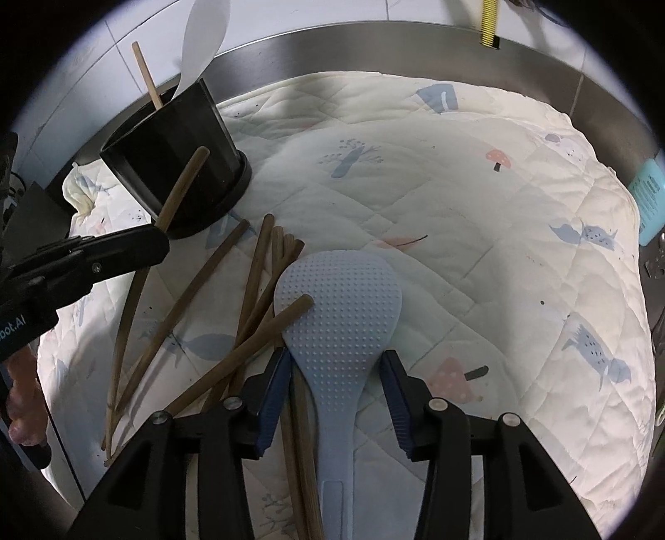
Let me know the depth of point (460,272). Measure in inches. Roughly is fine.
Point (460,272) sits about 6 in away.
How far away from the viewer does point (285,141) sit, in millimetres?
I'd say 232 mm.
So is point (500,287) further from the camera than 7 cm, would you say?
Yep
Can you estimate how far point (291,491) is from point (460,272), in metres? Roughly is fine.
It comes to 0.16 m.
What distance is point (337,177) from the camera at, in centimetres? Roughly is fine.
The camera is 19 cm from point (337,177).
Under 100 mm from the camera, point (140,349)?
Nope
